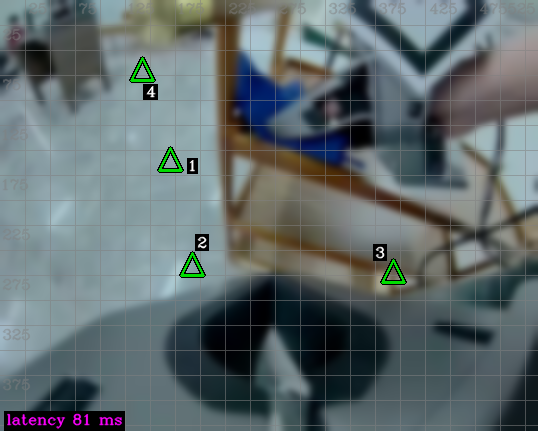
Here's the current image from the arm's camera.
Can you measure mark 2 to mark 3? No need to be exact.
670 mm
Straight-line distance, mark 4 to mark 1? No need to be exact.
1634 mm
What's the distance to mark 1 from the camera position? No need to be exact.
919 mm
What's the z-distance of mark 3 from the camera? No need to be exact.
371 mm
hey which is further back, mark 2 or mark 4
mark 4
